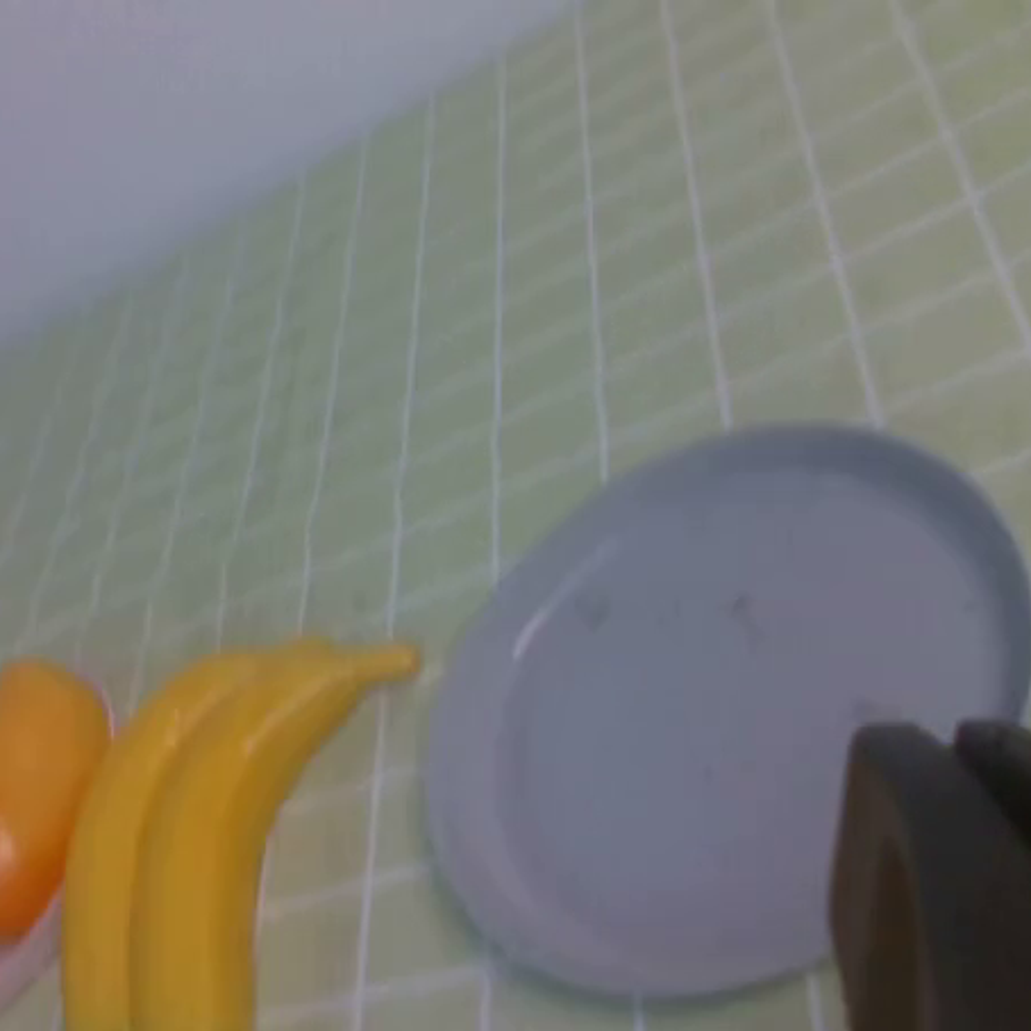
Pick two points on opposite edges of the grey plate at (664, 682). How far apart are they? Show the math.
Real span ≈ 19.0 cm
Opposite edges: (509, 955), (921, 453)
Span in the image = √((921 - 509)² + (955 - 453)²) = 649 px
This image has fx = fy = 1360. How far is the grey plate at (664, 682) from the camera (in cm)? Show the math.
Distance from the camera = focal length · real span / span in the image = 1360 · 19.0 / 649 = 39.8 cm
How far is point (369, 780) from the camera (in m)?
0.46
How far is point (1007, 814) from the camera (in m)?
0.10
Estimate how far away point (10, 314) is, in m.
0.90
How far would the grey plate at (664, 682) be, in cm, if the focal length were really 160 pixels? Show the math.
Distance from the camera = focal length · real span / span in the image = 160 · 19.0 / 649 = 4.7 cm
